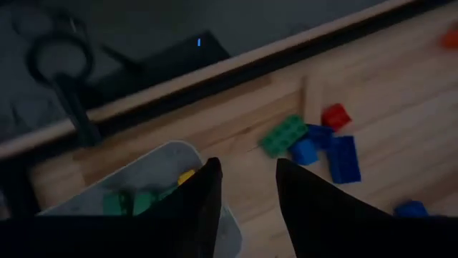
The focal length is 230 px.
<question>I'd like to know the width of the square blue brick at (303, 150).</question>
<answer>32 millimetres</answer>
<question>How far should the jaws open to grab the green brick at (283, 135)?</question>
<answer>32 millimetres</answer>
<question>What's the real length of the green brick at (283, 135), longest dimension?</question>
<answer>66 millimetres</answer>
